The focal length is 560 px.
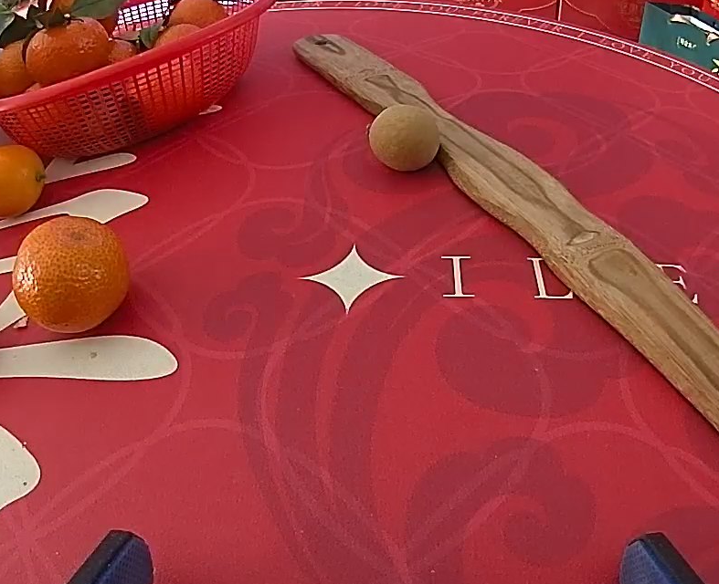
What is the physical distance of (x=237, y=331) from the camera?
15.7cm

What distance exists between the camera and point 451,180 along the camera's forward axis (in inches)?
7.86

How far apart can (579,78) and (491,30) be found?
0.083 meters

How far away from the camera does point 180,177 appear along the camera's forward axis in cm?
22.2

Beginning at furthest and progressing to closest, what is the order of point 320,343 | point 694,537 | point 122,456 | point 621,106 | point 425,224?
point 621,106, point 425,224, point 320,343, point 122,456, point 694,537

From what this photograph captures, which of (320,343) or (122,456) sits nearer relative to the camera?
(122,456)

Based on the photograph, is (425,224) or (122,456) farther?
(425,224)

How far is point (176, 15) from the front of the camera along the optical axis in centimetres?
27.0

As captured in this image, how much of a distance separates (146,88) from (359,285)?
0.434 feet

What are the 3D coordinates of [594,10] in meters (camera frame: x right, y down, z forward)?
(0.534, -0.684, 1.132)

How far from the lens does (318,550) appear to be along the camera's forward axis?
0.111 m

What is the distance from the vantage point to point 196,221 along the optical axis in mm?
198

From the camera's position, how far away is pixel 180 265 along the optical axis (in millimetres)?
181

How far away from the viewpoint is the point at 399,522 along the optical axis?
114 millimetres

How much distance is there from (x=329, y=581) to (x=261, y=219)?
0.126 metres

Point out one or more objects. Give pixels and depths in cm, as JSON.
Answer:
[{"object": "long wooden back scratcher", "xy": [652, 345], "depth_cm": 13.5}]

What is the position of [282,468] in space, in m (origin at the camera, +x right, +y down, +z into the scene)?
(-0.018, 0.041, 0.126)

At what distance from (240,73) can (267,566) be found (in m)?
0.233
